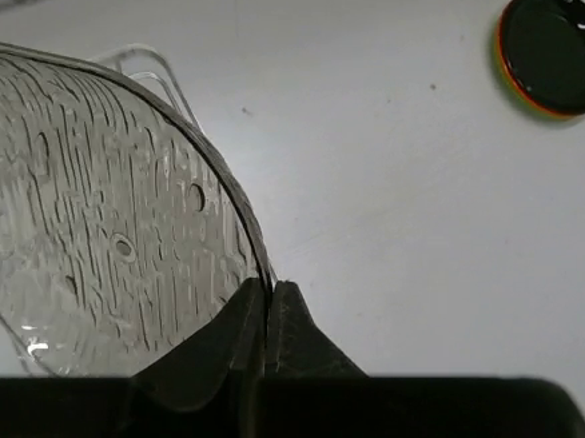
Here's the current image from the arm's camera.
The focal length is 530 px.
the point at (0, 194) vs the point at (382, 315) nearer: The point at (0, 194)
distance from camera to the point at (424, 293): 51.6 cm
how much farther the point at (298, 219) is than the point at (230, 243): 34.3 cm
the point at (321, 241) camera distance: 50.1 cm
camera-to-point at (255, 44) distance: 52.1 cm
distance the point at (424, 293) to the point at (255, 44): 29.6 cm
